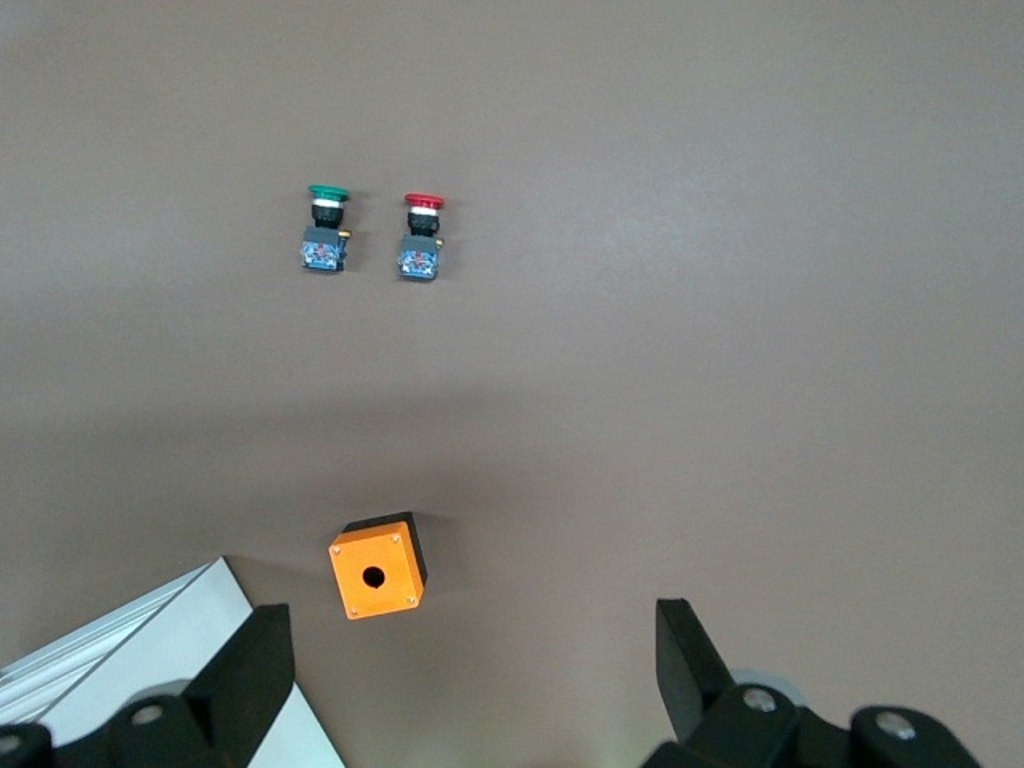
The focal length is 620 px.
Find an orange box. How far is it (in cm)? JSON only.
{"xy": [375, 556], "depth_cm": 59.4}
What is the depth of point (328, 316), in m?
0.623
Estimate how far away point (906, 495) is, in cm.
64.1
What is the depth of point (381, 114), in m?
0.594
